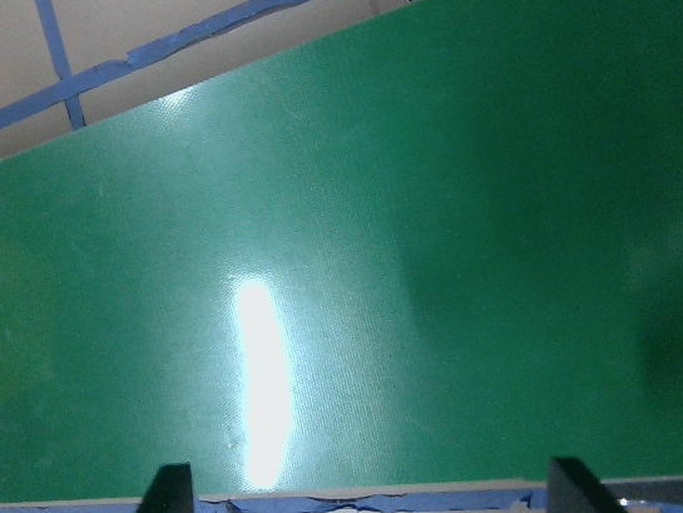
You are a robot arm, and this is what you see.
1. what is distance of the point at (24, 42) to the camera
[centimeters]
About 30.5 centimeters from the camera.
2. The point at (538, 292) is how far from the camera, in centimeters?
Close to 17.3 centimeters.
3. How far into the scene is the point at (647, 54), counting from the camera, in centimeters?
The camera is 15.4 centimeters from the point at (647, 54).
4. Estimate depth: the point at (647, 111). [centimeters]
15.6 centimeters.
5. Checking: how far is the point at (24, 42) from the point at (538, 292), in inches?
I get 11.5 inches.
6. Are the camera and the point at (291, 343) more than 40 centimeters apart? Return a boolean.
False
